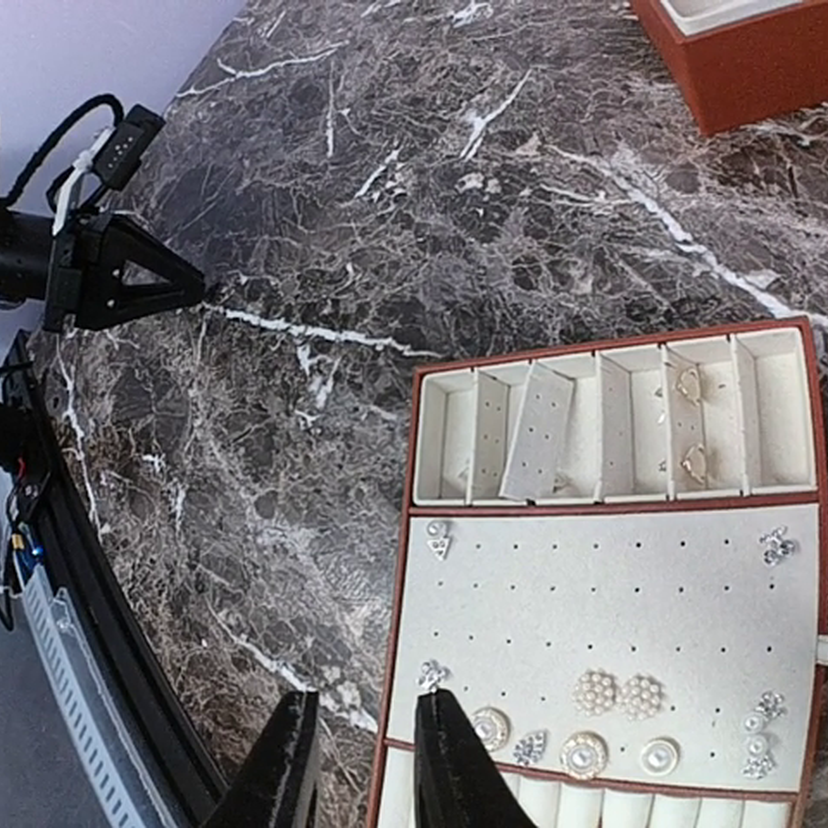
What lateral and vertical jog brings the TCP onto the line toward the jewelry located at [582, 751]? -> right by 0.068 metres, down by 0.075 metres
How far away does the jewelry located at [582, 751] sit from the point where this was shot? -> 0.157 metres
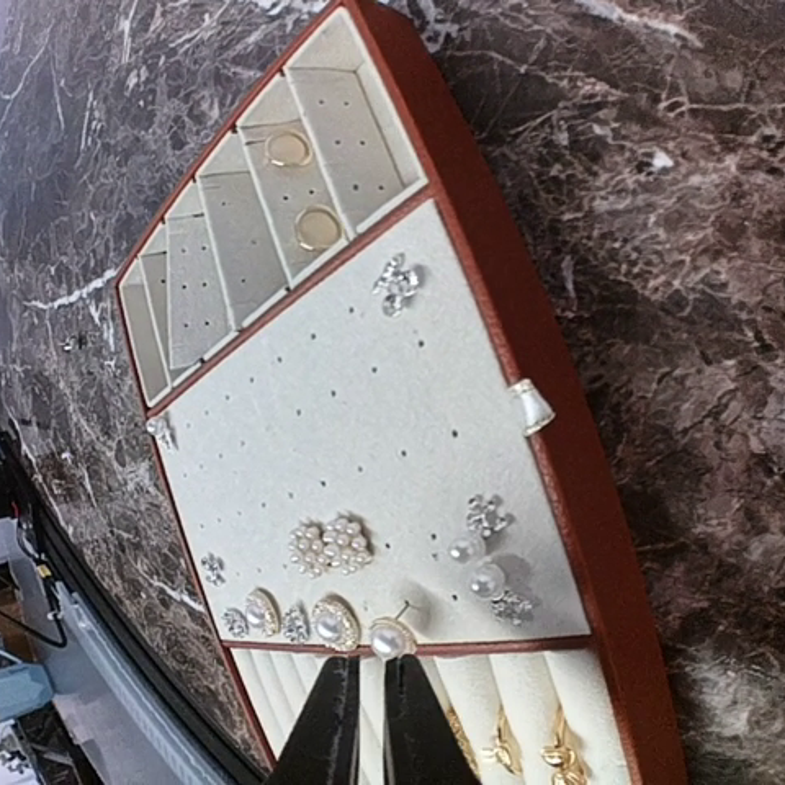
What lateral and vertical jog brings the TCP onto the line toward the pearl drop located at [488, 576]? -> right by 0.022 metres, up by 0.013 metres
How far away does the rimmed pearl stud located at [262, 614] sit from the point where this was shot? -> 0.160 metres
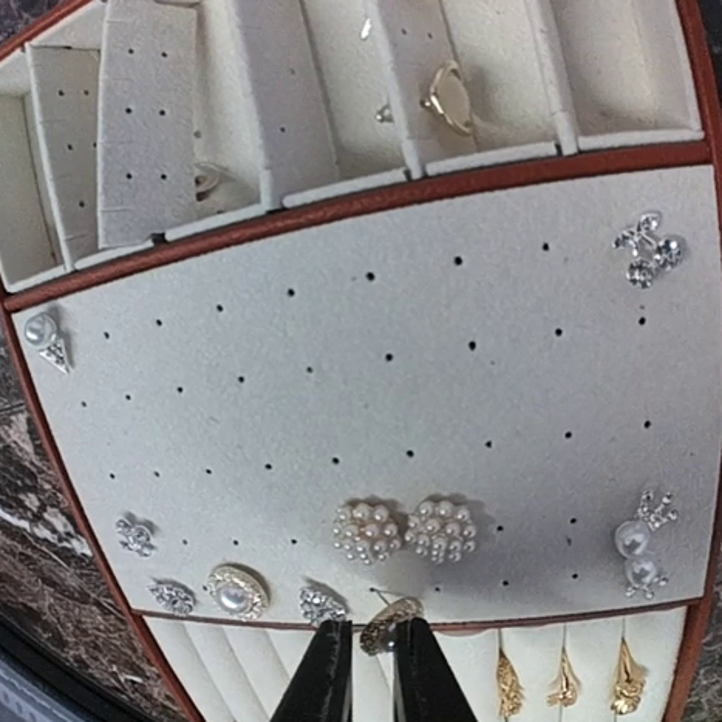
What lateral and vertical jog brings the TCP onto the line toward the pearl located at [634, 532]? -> right by 0.050 metres, up by 0.021 metres
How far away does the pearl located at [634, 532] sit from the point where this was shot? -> 0.090 metres
